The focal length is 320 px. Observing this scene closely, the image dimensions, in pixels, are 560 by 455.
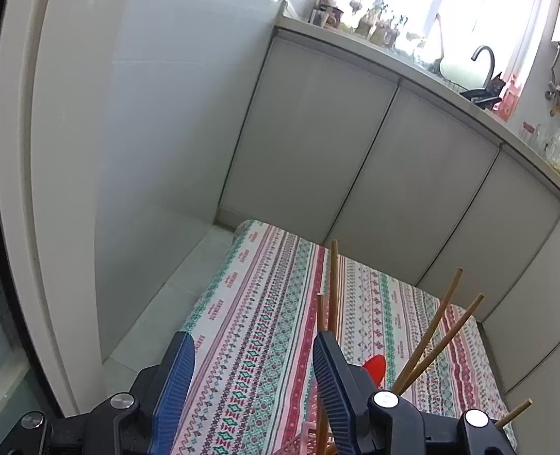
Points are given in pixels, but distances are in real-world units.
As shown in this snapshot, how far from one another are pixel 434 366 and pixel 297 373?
0.931 ft

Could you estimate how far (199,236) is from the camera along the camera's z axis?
1043mm

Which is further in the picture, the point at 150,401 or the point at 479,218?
the point at 479,218

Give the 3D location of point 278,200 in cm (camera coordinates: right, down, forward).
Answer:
(-0.6, -9.2, 109.8)

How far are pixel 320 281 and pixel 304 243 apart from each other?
0.366ft

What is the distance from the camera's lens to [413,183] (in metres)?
0.975

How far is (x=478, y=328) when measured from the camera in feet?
3.793

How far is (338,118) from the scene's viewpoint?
93.5 cm

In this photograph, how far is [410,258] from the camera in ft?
3.593

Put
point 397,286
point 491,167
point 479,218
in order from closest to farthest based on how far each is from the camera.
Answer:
point 397,286, point 491,167, point 479,218

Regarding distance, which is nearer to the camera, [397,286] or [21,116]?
[21,116]

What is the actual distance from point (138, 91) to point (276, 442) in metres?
0.471

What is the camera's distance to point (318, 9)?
1195mm

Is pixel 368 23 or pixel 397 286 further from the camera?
pixel 368 23

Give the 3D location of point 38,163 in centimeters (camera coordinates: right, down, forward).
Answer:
(-10.9, -3.3, 11.3)

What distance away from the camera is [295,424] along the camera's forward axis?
31.3cm

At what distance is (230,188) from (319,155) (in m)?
0.335

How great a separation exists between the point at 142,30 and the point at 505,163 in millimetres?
1084

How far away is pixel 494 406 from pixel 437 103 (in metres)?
0.831

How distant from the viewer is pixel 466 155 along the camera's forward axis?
893 mm

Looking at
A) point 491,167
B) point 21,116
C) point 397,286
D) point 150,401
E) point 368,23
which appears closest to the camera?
point 150,401

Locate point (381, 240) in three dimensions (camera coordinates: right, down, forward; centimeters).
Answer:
(36.1, 4.0, 108.5)

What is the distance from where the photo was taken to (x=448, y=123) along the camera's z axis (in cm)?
86.4
